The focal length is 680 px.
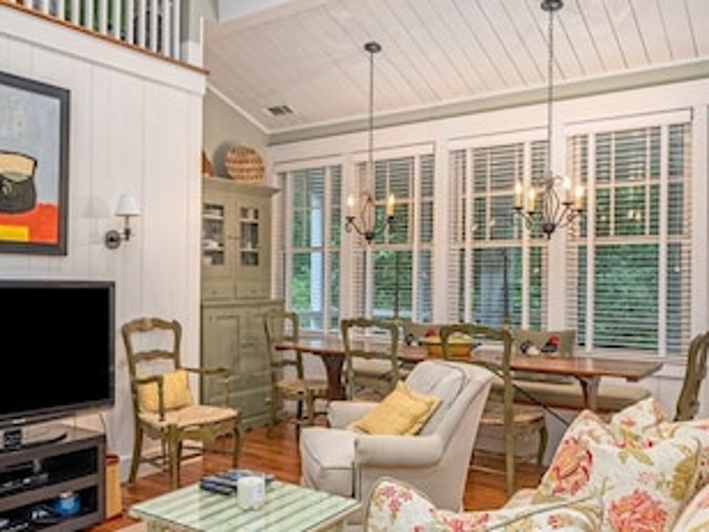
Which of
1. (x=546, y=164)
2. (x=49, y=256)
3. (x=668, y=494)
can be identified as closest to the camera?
(x=668, y=494)

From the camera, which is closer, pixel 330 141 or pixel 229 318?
pixel 229 318

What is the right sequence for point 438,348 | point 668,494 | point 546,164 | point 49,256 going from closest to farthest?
point 668,494 → point 49,256 → point 438,348 → point 546,164

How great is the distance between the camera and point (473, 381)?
132 inches

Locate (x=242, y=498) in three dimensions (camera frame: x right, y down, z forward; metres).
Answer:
(-0.41, 0.84, 2.40)

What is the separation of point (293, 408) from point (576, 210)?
10.0ft

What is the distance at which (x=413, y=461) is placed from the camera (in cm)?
303

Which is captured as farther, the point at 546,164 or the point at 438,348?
the point at 546,164

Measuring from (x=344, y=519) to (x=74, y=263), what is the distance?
7.57 feet

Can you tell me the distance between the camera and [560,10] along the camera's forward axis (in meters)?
5.00

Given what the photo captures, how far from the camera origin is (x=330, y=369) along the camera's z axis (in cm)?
549

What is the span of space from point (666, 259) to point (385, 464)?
3.35 metres

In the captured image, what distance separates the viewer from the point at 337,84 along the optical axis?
6.29 m

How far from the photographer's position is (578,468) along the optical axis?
7.08ft

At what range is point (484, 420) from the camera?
4.38 meters

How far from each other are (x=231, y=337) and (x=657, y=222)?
3.38 metres

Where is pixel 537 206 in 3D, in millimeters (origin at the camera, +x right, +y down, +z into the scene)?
(1252, -418, 5131)

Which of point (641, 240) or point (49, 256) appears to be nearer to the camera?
point (49, 256)

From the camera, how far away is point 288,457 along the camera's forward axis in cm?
489

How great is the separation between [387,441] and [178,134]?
8.45ft

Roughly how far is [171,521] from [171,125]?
292 centimetres

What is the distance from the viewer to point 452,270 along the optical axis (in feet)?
20.6

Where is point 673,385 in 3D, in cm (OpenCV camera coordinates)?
(222, 86, 530)
